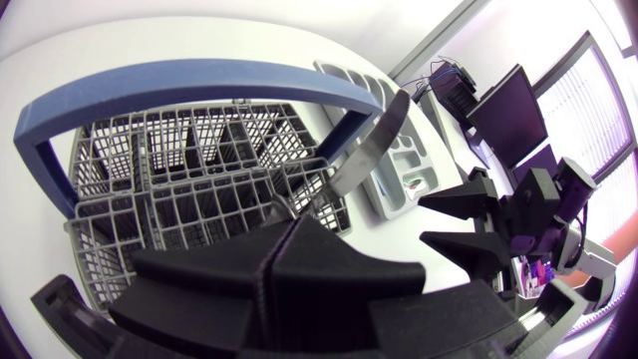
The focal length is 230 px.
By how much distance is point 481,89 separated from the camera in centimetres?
148.4

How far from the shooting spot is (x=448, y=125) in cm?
100.4

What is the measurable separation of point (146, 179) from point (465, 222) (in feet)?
2.604

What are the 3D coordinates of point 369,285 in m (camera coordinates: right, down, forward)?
(0.011, 0.023, 0.037)

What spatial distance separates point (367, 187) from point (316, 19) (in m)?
0.619

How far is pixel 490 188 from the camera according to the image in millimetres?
184

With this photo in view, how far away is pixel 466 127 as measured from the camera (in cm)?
121.5

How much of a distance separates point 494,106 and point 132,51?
4.668ft

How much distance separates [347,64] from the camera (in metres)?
0.679

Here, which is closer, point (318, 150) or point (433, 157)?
point (318, 150)

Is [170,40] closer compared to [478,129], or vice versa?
[170,40]

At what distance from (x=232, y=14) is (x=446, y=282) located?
0.885 metres

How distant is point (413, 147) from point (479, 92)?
1702 millimetres

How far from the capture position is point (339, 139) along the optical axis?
18.9cm

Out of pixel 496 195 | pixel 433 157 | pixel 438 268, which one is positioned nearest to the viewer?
pixel 496 195

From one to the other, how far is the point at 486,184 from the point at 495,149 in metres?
1.287

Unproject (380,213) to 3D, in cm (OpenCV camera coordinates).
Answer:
(12.0, 8.7, 36.4)

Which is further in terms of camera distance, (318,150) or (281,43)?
(281,43)

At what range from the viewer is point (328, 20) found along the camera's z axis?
701 mm

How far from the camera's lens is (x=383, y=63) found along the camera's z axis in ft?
3.727

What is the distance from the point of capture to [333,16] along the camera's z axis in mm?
692

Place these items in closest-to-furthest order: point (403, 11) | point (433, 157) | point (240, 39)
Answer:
point (240, 39)
point (433, 157)
point (403, 11)

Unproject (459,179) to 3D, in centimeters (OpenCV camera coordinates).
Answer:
(56.7, 6.5, 72.2)
